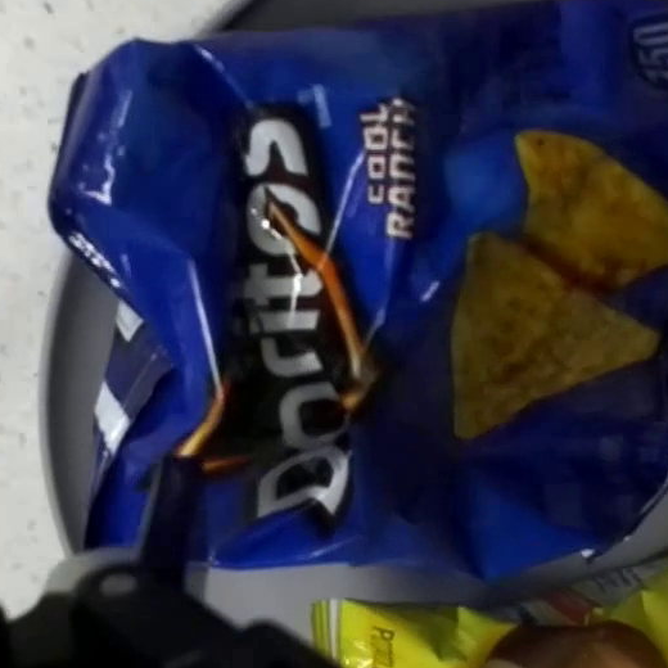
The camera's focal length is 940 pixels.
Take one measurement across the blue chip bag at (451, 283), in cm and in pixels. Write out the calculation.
True size: about 11.1 cm
Opposite edges: (425, 16), (481, 578)
Size in the image = sqrt((481 - 425)^2 + (578 - 16)^2) = 565 px
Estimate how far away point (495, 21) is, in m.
0.17
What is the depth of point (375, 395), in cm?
17.0
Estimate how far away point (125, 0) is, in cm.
19.6
